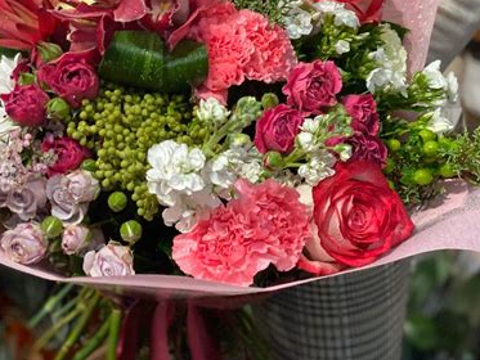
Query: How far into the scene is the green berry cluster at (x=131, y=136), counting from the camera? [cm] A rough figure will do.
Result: 84
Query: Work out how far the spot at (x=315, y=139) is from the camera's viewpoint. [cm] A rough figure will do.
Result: 83
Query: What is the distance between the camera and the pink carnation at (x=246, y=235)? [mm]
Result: 826
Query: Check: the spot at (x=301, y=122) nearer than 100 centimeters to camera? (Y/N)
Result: Y
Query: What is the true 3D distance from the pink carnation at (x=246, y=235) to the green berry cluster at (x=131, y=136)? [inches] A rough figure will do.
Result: 4
